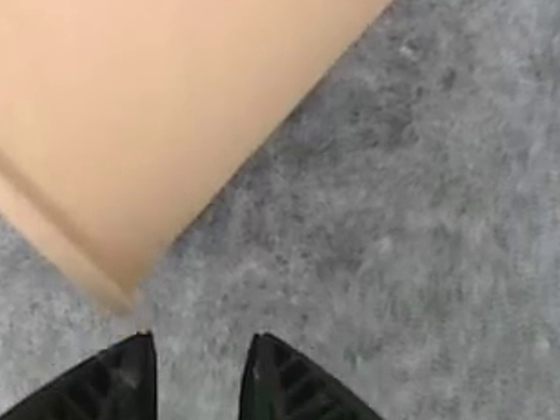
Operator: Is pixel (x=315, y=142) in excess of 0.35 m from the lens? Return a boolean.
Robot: false
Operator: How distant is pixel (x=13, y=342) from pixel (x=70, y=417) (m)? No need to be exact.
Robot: 0.05 m
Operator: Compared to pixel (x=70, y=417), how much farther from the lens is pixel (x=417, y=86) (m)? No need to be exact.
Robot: 0.05 m
